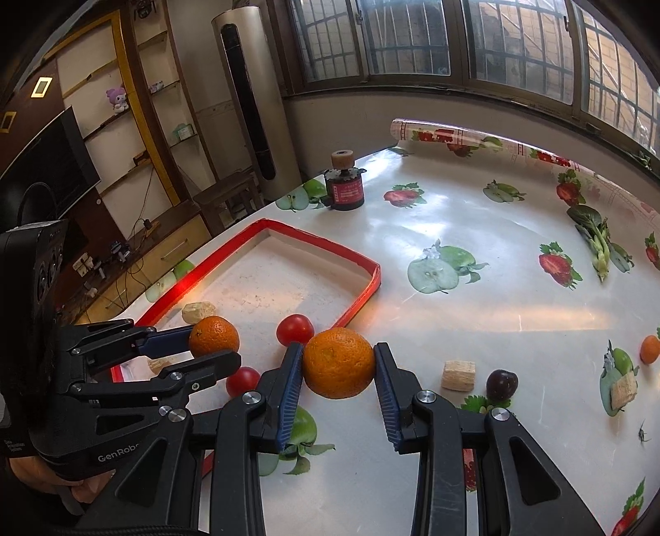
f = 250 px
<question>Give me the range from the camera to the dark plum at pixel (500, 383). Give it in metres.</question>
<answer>About 0.16 m.</answer>
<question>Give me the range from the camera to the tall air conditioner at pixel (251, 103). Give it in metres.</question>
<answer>About 1.39 m.</answer>
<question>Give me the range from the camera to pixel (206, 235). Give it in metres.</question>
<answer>About 1.64 m.</answer>
